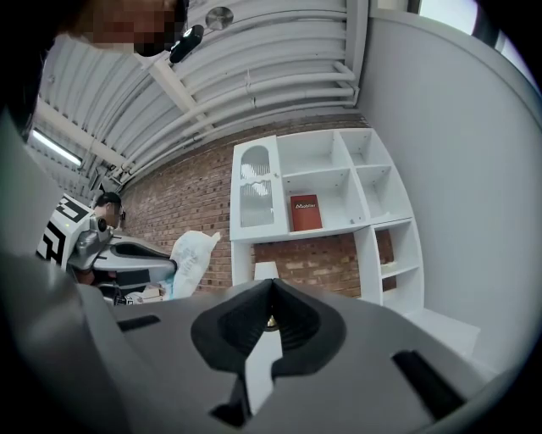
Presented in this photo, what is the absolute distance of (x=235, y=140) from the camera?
137.7 cm

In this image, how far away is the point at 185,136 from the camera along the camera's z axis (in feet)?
4.278

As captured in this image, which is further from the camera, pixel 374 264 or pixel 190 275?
pixel 374 264

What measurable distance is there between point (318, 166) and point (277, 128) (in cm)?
76.4

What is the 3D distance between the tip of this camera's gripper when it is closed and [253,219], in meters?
0.560

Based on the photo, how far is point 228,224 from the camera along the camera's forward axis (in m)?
1.064

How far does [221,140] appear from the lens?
1.446 metres

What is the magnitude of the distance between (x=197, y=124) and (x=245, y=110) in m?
0.600

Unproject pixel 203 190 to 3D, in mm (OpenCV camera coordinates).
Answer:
(-739, -270, 1246)

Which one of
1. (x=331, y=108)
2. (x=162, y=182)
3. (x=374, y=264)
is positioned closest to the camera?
(x=374, y=264)

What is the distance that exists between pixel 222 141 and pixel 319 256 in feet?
5.509

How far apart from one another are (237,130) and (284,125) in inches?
23.27

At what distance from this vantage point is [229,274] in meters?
0.942

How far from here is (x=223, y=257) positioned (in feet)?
3.250

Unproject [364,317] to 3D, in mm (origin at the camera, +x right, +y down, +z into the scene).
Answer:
(41, 46, 42)

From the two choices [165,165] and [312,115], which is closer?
[312,115]

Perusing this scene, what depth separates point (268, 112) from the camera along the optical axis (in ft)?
3.965

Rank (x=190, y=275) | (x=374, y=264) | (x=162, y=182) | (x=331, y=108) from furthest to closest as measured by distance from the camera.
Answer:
1. (x=162, y=182)
2. (x=331, y=108)
3. (x=374, y=264)
4. (x=190, y=275)

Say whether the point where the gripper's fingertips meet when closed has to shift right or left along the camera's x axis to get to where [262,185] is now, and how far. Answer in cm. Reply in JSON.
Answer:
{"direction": "left", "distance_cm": 5.7}

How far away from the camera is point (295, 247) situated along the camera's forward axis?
892 millimetres

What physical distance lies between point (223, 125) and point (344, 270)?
6.176ft

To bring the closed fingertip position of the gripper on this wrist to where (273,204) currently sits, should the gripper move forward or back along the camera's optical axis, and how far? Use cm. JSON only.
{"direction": "forward", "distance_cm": 54.3}

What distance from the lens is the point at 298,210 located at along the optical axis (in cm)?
79.9

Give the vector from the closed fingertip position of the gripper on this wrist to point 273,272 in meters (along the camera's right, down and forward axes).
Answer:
(0.009, 0.261, 0.569)

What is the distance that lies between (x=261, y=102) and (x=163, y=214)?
1.698 m

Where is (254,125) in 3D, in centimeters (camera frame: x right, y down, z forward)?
(-23.4, -110.2, 137.6)

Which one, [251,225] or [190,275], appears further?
[251,225]
